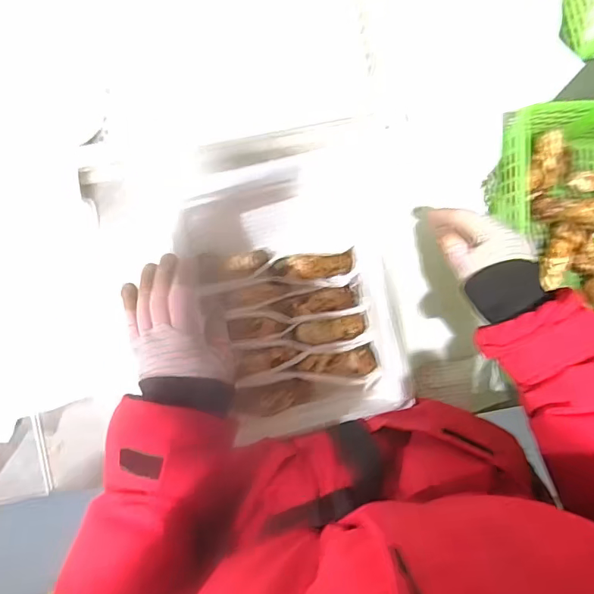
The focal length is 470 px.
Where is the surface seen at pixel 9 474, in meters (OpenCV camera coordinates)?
(-0.373, 0.231, 0.612)

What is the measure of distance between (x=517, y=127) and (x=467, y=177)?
106 mm

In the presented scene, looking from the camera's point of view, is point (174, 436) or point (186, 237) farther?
point (186, 237)

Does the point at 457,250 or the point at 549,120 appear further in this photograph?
the point at 549,120

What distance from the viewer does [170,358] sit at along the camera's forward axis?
1.361 feet

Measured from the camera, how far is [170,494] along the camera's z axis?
1.204 feet

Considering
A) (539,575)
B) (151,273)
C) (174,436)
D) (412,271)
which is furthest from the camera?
(412,271)

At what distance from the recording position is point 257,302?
53.9 centimetres

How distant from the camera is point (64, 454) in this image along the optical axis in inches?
23.62

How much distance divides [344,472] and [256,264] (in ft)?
0.819

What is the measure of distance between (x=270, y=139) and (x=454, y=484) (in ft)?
1.428

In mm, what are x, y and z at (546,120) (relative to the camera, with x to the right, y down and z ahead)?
(295, -208, 557)

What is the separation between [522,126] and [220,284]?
1.256ft

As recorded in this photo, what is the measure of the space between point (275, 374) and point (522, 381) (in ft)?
0.832

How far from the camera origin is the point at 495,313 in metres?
0.428

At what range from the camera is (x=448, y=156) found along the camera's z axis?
2.031 ft

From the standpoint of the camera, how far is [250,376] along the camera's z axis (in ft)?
1.736

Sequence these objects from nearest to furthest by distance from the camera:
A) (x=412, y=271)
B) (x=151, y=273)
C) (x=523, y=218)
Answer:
(x=151, y=273) → (x=523, y=218) → (x=412, y=271)

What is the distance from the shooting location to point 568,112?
0.537 m

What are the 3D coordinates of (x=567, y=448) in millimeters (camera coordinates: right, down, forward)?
(223, 126, 389)

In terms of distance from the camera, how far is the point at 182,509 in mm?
377

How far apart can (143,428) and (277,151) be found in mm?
370
